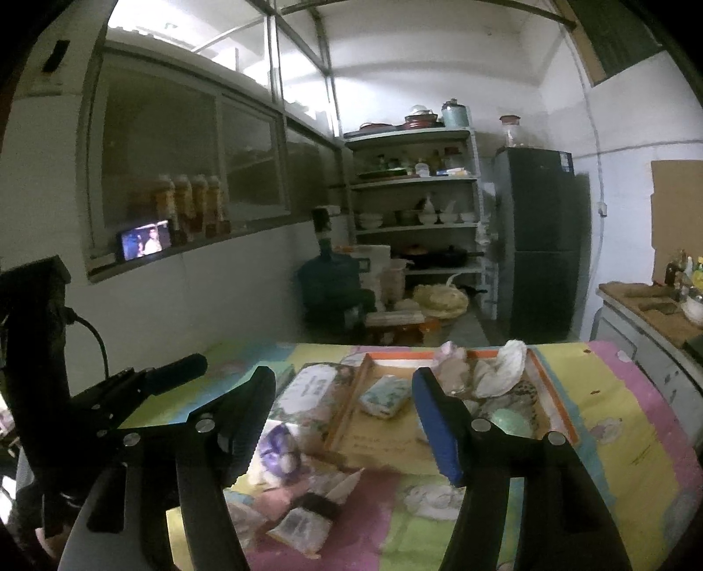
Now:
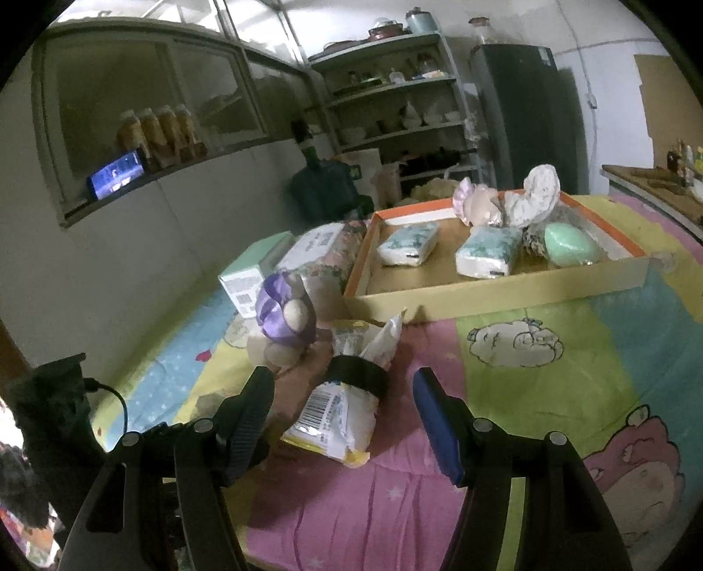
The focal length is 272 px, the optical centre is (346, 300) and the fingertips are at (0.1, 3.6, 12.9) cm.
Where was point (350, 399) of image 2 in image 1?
[314, 521]
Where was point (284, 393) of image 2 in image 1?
[272, 505]
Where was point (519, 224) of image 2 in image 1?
[479, 396]
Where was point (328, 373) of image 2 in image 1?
[303, 502]
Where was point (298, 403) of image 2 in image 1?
[280, 514]
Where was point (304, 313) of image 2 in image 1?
[293, 465]
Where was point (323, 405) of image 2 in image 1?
[296, 522]
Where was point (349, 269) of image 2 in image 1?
[332, 419]
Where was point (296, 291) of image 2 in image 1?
[290, 447]
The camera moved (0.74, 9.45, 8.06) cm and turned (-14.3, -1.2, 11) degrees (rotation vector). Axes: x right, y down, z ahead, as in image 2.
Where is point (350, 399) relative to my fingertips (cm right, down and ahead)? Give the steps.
Match in image 1: (314, 521)
Lens distortion: too large to triangulate
Depth ≈ 14.4 cm
Right of the camera ≈ 0.3 cm
Down from the camera ≈ 5.5 cm
From the fingertips = (right, down, depth) - fingertips = (0.3, 5.5, 14.4) - (0.1, 3.6, 12.9) = (0.2, 1.9, 1.5) cm
Is that point where the fingertips would close? no
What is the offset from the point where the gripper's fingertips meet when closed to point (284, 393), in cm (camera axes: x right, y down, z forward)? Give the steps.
Match in image 1: (272, 505)
Lens distortion: too large to triangulate
Depth ≈ 17.7 cm
Right of the camera ≈ -4.3 cm
Down from the camera ≈ 6.5 cm
From the fingertips = (right, down, depth) - fingertips = (-4.3, 6.5, 17.7) - (0.1, 3.6, 12.9) = (-4.4, 2.9, 4.8) cm
Is that point where the fingertips would close? no
